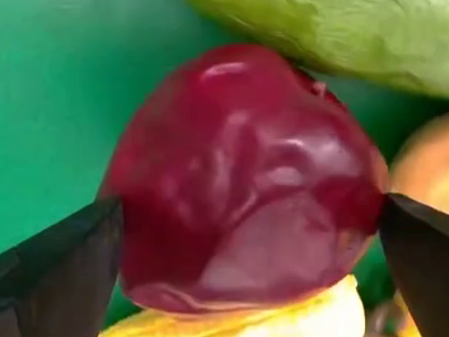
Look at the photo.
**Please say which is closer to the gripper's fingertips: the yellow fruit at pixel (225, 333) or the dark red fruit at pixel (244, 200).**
The dark red fruit.

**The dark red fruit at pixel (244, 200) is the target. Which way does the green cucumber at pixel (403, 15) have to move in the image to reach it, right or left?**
Left.

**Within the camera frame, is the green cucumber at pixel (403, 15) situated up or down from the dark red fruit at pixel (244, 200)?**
Up.

